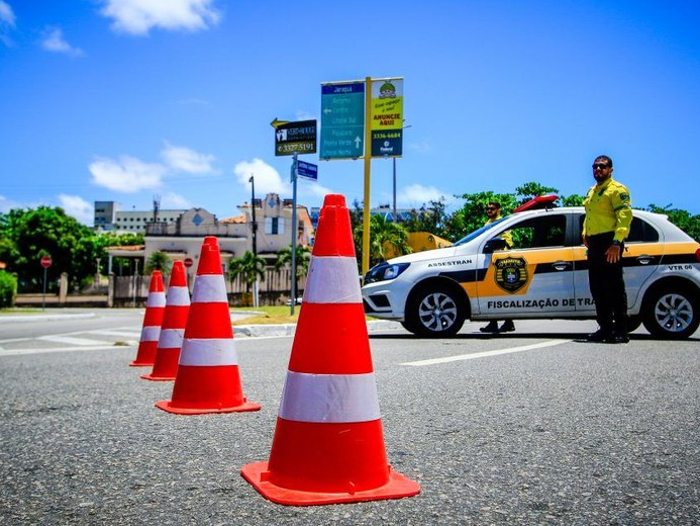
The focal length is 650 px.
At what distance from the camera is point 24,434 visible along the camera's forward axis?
3.51m

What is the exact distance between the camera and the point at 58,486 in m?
2.54

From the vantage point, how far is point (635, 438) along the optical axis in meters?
3.25

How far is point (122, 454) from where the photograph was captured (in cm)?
301

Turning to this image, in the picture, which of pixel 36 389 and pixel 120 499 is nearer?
pixel 120 499

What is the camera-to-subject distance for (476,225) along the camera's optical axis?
37252 millimetres

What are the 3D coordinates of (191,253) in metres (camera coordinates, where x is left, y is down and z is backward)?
(16.49, -1.00, -66.98)

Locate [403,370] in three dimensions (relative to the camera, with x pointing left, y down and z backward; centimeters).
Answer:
(-47, 95, -571)

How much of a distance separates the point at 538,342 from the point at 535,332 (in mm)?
2453

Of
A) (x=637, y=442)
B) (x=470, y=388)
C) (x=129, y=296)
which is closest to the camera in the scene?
(x=637, y=442)

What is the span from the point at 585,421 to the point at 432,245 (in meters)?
24.2

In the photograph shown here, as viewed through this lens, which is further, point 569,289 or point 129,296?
point 129,296

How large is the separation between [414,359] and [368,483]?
415 cm

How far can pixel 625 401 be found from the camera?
424 centimetres

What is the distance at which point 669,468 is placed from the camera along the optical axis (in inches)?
107

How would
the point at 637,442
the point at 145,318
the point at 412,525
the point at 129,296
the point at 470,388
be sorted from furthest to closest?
1. the point at 129,296
2. the point at 145,318
3. the point at 470,388
4. the point at 637,442
5. the point at 412,525

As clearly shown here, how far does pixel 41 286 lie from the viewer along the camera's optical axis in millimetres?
59287

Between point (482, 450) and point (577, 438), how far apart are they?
1.89ft

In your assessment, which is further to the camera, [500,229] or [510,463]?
[500,229]

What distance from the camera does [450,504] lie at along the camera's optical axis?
2281mm

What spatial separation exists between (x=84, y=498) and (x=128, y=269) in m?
74.4

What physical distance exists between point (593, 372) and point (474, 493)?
3.45m

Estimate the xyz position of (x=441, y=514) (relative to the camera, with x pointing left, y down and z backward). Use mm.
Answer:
(-309, 845, -2177)
